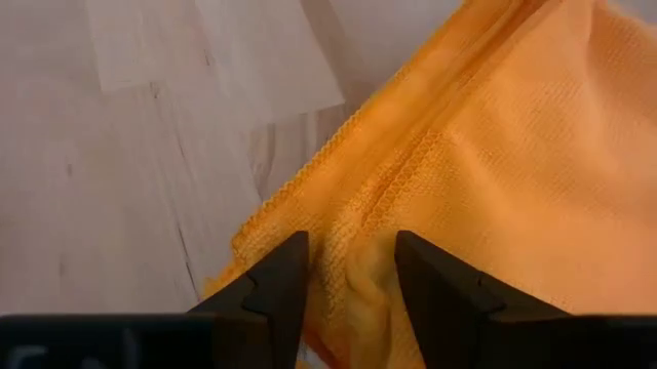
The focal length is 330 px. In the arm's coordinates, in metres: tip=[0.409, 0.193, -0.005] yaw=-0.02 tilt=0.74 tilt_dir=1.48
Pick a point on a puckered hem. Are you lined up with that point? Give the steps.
Puckered hem: pixel (361, 221)
Where the gripper would land if lowered vertically: (360, 243)
Error right in the picture ~ 0.000 m
Error up in the picture ~ 0.006 m
Picture right, in the arm's axes = (cos(yaw), sin(yaw)) = (cos(-0.02), sin(-0.02)) = (1.000, -0.020)
Picture up, in the arm's axes = (-sin(yaw), cos(yaw)) = (0.020, 1.000)
Move = error right * picture right + error up * picture up = 0.000 * (1.000, -0.020) + 0.006 * (0.020, 1.000) = (0.000, 0.006) m
Target = tip + move = (0.409, 0.193) + (0.000, 0.006) = (0.409, 0.199) m
Distance to move = sqrt(0.000**2 + 0.006**2) = 0.006 m
Lined up (within 0.02 m)? 0.006 < 0.02, so yes
